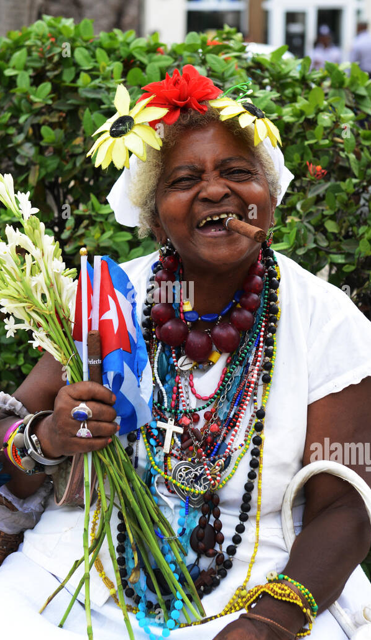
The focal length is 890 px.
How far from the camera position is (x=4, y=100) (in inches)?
152

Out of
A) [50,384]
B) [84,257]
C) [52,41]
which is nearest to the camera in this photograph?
[84,257]

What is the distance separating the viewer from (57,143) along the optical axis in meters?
3.70

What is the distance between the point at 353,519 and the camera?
242 centimetres

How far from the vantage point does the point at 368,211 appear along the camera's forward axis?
361 cm

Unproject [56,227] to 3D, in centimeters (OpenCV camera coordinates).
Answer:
(-56, -40, 386)

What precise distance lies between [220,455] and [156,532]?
286 mm

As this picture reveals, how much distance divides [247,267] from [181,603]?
97 centimetres

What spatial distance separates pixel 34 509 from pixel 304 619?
3.06 feet

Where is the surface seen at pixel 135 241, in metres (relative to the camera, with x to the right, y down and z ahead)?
(-0.21, -0.33, 3.77)

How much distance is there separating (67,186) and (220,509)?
1778 mm

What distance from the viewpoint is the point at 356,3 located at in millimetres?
20432

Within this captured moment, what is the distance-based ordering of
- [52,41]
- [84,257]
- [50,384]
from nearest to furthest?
[84,257] → [50,384] → [52,41]

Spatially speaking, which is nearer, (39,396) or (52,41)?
(39,396)

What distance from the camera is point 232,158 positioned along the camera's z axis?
2547mm

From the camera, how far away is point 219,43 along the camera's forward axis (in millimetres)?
3925

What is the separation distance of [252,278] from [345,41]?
1982 cm

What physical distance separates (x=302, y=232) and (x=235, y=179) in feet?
2.90

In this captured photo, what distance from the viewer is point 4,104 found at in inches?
151

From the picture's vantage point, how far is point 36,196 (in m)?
3.81

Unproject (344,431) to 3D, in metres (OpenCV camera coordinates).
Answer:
(0.44, 0.31, 2.47)
